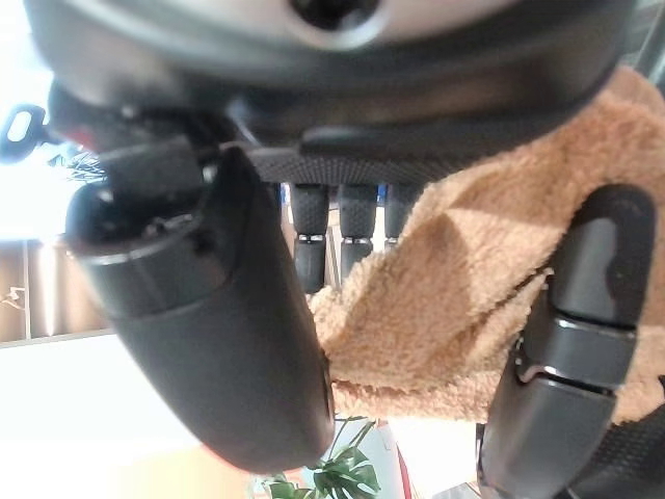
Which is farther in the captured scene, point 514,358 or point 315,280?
point 315,280

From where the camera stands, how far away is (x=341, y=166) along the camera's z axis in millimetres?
83

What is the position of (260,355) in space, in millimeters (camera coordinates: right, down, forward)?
(-13, 19, 62)

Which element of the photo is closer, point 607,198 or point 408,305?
point 607,198

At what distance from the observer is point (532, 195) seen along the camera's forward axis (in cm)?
7.1

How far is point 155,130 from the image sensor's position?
4.6cm

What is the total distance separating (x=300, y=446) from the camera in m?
0.083

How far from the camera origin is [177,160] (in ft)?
0.151

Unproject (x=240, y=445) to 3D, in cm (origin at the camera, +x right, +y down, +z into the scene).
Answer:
(-2.1, 4.5, 7.6)

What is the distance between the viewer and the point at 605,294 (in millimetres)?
65

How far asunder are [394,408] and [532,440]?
3.7 cm

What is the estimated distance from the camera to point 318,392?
8.1cm

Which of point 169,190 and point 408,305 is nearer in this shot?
point 169,190

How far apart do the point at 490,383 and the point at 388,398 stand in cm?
3.1

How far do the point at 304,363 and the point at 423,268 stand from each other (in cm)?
3.9

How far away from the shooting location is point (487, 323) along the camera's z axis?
8.7 centimetres

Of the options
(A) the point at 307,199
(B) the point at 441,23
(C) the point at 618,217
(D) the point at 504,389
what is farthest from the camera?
(A) the point at 307,199

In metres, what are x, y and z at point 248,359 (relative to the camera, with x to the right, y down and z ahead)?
(-0.015, 0.019, 0.061)

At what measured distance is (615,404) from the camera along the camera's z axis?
70 mm

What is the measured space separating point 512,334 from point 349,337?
0.045m

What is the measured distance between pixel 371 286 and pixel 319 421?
3.9cm

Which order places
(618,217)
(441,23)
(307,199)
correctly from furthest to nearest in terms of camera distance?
(307,199) > (618,217) > (441,23)
